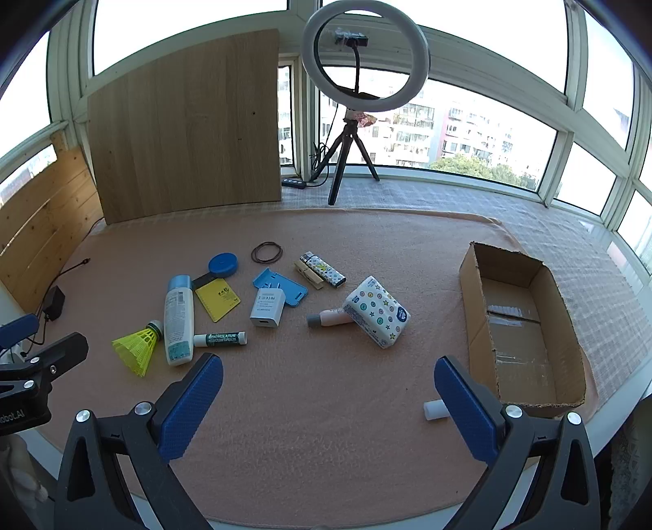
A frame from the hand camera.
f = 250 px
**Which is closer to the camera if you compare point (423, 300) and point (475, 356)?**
Point (475, 356).

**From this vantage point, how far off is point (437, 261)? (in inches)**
16.1 in.

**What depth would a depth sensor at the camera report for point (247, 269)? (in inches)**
15.4 in.

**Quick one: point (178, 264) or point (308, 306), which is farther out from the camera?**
Point (178, 264).

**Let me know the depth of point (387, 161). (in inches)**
25.7 in.

